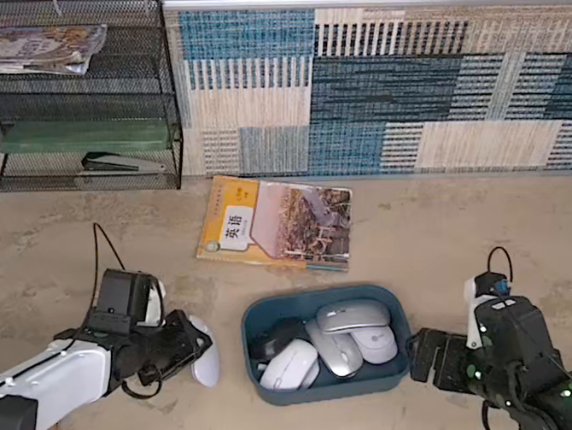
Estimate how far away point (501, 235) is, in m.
1.148
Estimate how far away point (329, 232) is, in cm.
112.9
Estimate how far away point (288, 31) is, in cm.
102.8
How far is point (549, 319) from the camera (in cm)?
103.2
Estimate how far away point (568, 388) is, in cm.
62.3
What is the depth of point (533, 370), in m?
0.647
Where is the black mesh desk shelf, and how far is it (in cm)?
(84, 97), 112.9 cm
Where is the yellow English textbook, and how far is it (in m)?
(293, 225), 1.145 m
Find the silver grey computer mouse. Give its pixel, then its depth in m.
(342, 317), 0.992 m
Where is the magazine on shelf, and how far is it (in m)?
(67, 49), 0.887 m
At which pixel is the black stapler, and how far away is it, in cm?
(94, 161), 111.2 cm
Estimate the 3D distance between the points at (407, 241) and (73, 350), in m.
0.671
